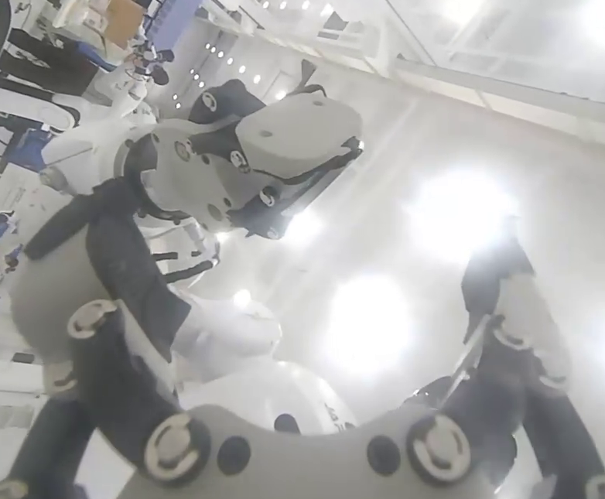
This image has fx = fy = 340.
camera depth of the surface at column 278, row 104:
16 cm
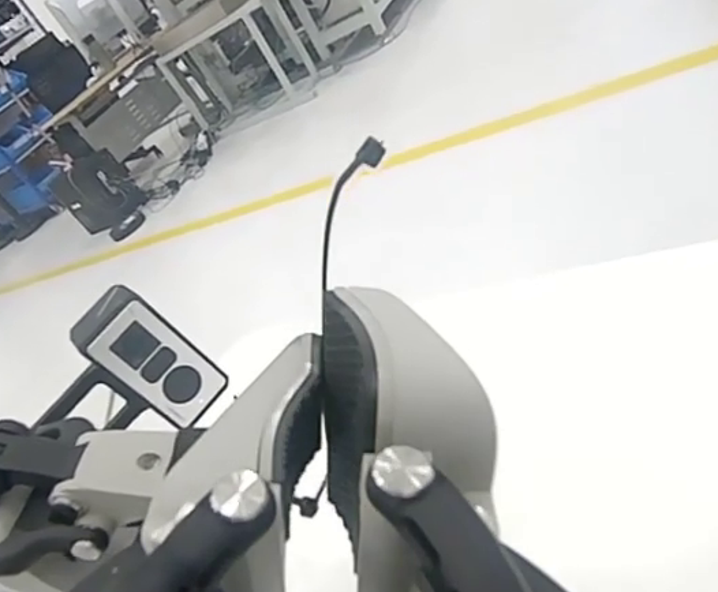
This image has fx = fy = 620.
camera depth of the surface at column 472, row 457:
10 cm
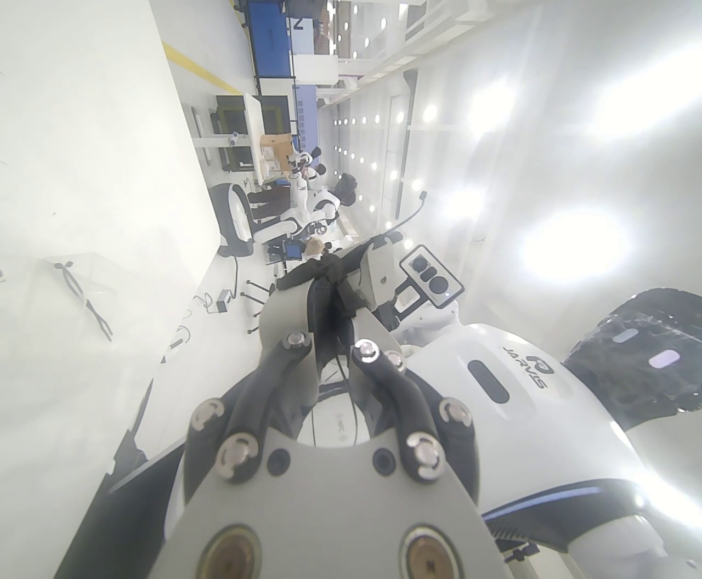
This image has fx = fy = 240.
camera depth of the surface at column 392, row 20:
484 cm
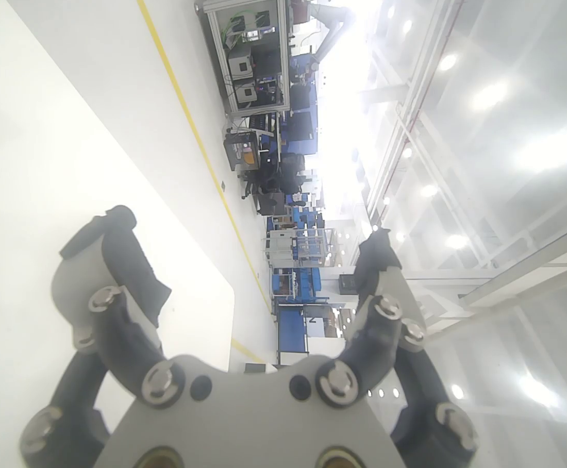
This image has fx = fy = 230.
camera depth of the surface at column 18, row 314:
19 cm
